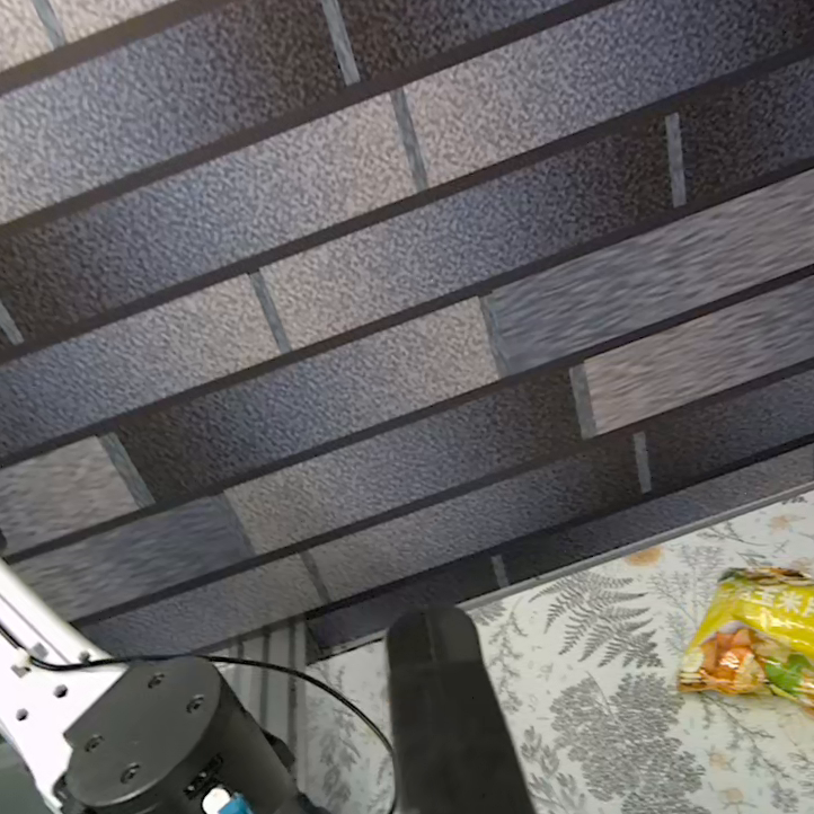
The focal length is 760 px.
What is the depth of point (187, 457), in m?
0.697
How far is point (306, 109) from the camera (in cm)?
56.2
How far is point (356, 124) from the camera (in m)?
0.573
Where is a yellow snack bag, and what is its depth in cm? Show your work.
Position in the image: (771, 645)
Opposite edges: (768, 694), (791, 571)
Size in the image = √((791 − 768)² + (694 − 571)²) = 125 px
Physical size ≈ 9.5 cm
Distance from the camera = focal length × physical size ÷ size in the image = 760 × 9.5 ÷ 125 = 57.8 cm
